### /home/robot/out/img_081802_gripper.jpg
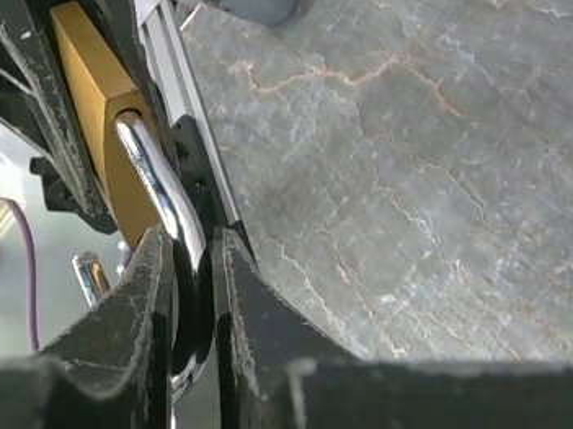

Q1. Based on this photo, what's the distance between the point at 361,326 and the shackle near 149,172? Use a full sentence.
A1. The real-world distance between the point at 361,326 and the shackle near 149,172 is approximately 280 millimeters.

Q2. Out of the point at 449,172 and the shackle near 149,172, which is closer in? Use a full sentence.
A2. Between the point at 449,172 and the shackle near 149,172, the lens is nearest to the shackle near 149,172.

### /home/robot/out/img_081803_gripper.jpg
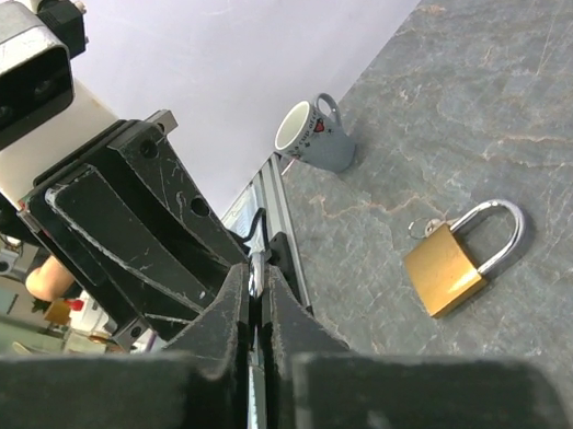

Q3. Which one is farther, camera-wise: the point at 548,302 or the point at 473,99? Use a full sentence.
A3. Of the pair the point at 548,302 and the point at 473,99, the one farther out is the point at 473,99.

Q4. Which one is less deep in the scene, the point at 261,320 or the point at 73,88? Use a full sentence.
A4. In the comparison between the point at 261,320 and the point at 73,88, the closer to the camera is the point at 261,320.

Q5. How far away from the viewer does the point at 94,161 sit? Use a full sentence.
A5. From where the picture was taken, the point at 94,161 is about 170 millimeters away.

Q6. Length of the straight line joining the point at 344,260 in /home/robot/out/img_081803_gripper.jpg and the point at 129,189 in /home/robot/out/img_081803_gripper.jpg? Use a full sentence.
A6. The distance from the point at 344,260 in /home/robot/out/img_081803_gripper.jpg to the point at 129,189 in /home/robot/out/img_081803_gripper.jpg is 339 millimeters.

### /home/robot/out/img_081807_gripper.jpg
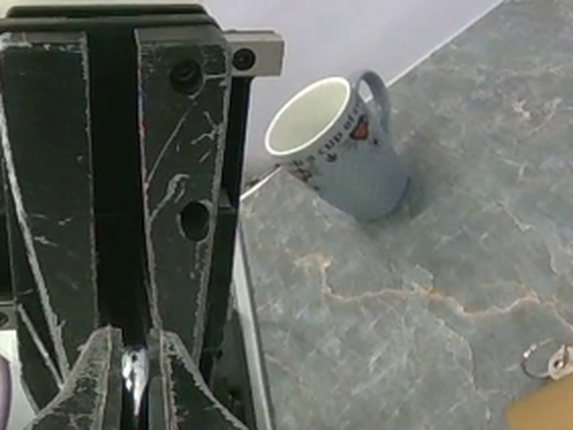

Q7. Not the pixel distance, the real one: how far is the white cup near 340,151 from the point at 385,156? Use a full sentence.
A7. A straight line from the white cup near 340,151 to the point at 385,156 would be 40 millimeters long.

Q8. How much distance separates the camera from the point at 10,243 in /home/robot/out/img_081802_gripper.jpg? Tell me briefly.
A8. The point at 10,243 in /home/robot/out/img_081802_gripper.jpg sits 843 millimeters from the camera.

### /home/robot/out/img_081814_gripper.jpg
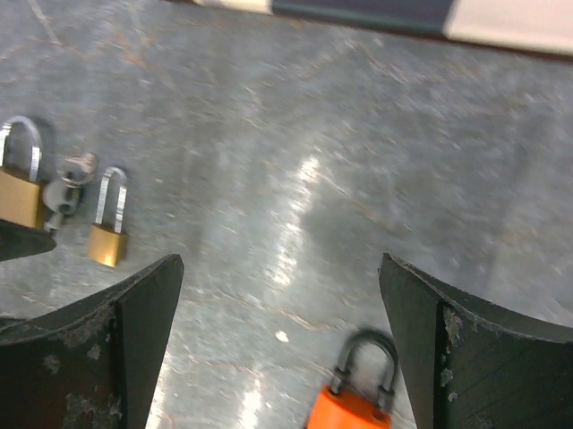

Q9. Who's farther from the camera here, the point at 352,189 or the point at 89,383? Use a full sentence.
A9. Checking the point at 352,189 against the point at 89,383, the farther from the camera turns out to be the point at 352,189.

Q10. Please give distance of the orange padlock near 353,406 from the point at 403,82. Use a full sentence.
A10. Measured in 3D, the distance from the orange padlock near 353,406 to the point at 403,82 is 177 millimeters.

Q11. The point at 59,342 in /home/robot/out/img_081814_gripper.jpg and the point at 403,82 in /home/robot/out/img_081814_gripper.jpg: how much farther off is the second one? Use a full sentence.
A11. Taking the point at 59,342 in /home/robot/out/img_081814_gripper.jpg as the reference, the point at 403,82 in /home/robot/out/img_081814_gripper.jpg is farther away by 108 millimeters.

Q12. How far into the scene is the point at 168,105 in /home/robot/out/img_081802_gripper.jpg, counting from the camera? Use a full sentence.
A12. The camera is separated from the point at 168,105 in /home/robot/out/img_081802_gripper.jpg by 652 millimeters.

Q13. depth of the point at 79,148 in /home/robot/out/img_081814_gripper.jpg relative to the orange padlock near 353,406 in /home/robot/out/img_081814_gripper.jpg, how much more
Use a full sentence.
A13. The point at 79,148 in /home/robot/out/img_081814_gripper.jpg is more remote from the camera than the orange padlock near 353,406 in /home/robot/out/img_081814_gripper.jpg by 82 millimeters.

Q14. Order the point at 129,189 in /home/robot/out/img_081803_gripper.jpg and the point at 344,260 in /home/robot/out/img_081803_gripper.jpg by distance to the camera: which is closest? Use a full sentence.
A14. Of the point at 129,189 in /home/robot/out/img_081803_gripper.jpg and the point at 344,260 in /home/robot/out/img_081803_gripper.jpg, the shallower in depth is the point at 129,189 in /home/robot/out/img_081803_gripper.jpg.

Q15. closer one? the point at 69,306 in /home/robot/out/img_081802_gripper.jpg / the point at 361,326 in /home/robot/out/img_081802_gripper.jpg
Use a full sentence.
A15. When the point at 69,306 in /home/robot/out/img_081802_gripper.jpg and the point at 361,326 in /home/robot/out/img_081802_gripper.jpg are compared by distance to the camera, the closer is the point at 361,326 in /home/robot/out/img_081802_gripper.jpg.

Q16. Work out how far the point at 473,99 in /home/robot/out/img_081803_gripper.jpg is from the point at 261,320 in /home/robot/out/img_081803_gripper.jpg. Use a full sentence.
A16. The real-world distance between the point at 473,99 in /home/robot/out/img_081803_gripper.jpg and the point at 261,320 in /home/robot/out/img_081803_gripper.jpg is approximately 401 millimeters.

